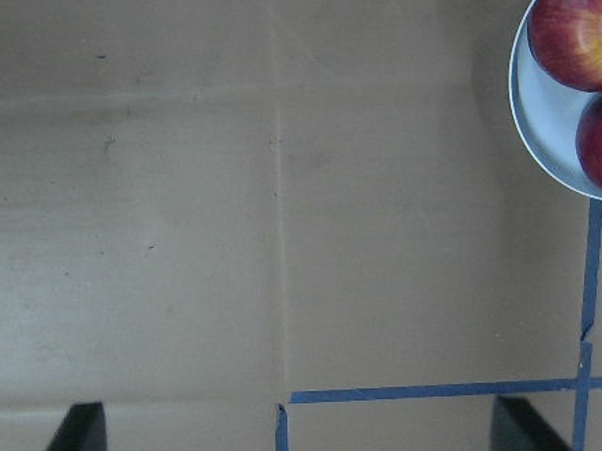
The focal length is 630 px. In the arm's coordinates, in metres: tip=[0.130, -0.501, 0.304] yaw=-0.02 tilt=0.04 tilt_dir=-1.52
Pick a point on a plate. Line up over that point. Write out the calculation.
Plate: pixel (546, 108)
Where the gripper would land: (266, 207)
Offset right in the picture ≈ 0.194 m
Offset up in the picture ≈ 0.067 m
Picture right, in the arm's axes = (cos(yaw), sin(yaw)) = (cos(-0.02), sin(-0.02)) = (1.000, -0.020)
Picture up, in the arm's axes = (-sin(yaw), cos(yaw)) = (0.020, 1.000)
Move = offset right × picture right + offset up × picture up = 0.194 × (1.000, -0.020) + 0.067 × (0.020, 1.000) = (0.195, 0.063) m
Target = tip + move = (0.130, -0.501) + (0.195, 0.063) = (0.325, -0.438) m
Length of the move = √(0.195² + 0.063²) = 0.205 m
Lined up to begin with (within 0.02 m)? 0.205 ≥ 0.02, so no
